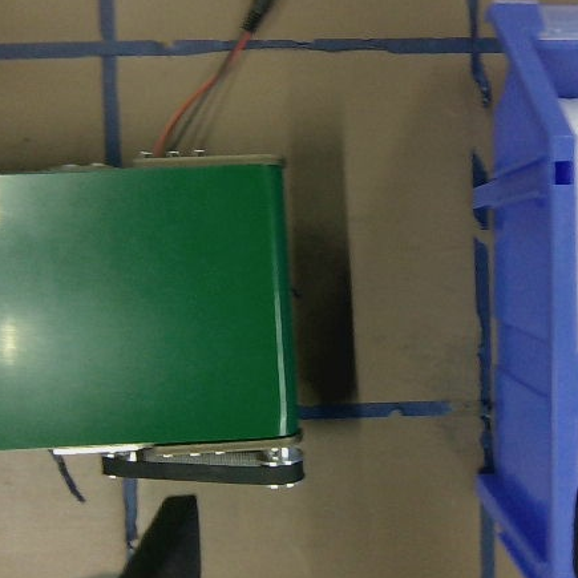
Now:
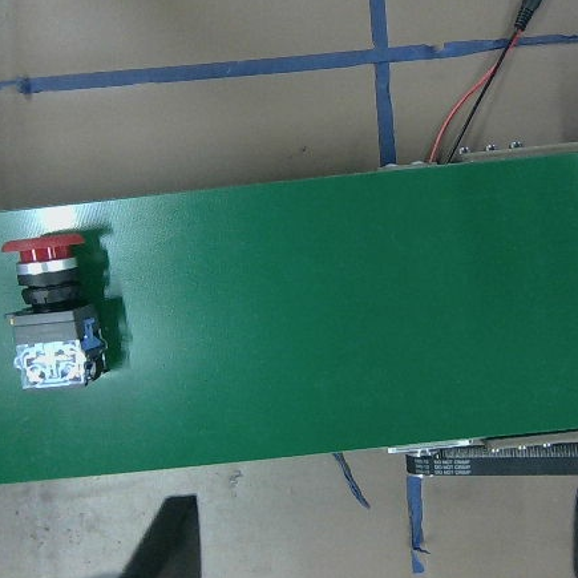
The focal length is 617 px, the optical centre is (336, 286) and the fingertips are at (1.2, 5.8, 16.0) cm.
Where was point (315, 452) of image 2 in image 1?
out of view
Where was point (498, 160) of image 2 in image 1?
[171, 168]
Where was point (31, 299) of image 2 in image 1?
out of view
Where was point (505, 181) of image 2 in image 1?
[177, 189]
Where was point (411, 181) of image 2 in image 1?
[79, 184]
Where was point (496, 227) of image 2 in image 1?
[167, 235]
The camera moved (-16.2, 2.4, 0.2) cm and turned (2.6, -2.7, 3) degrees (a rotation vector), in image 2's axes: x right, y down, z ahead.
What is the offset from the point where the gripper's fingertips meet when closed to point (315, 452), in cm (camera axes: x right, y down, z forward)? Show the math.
Match in image 1: out of view, so can't triangulate
Estimated depth ≈ 33.6 cm
Right of the camera = (x − centre x) × depth / focal length = (315 − 336) × 33.6 / 617 = -1.1 cm
Down from the camera = (y − centre y) × depth / focal length = (452 − 286) × 33.6 / 617 = 9.0 cm
Offset = (right, down, depth) − fingertips = (-1.1, 9.0, 33.6) − (1.2, 5.8, 16.0) = (-2.3, 3.2, 17.6) cm
Between the fingers? no
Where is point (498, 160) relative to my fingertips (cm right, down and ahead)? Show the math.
Match in image 1: (171, 168)
Lens distortion: small
Without the rotation = (171, 168) rotated by (-2.6, 2.7, -3) degrees = (198, 206)
Shift in x = 198 − 498 = -300 px
Pixels from centre = 198 − 336 = -138 px
Depth = (focal length × move right − pixels from centre × move ahead) / shift = (617 × (-16.2) − (-138) × 0.2) / (-300) = (-9995.4 − (-27.6)) / (-300) = -9967.8 / (-300) = 33.2 cm
Right of the camera = (x − centre x) × depth / focal length = (498 − 336) × 33.2 / 617 = 8.7 cm
Down from the camera = (y − centre y) × depth / focal length = (160 − 286) × 33.2 / 617 = -6.8 cm
Offset = (right, down, depth) − fingertips = (8.7, -6.8, 33.2) − (1.2, 5.8, 16.0) = (7.5, -12.6, 17.2) cm
Between the fingers? no
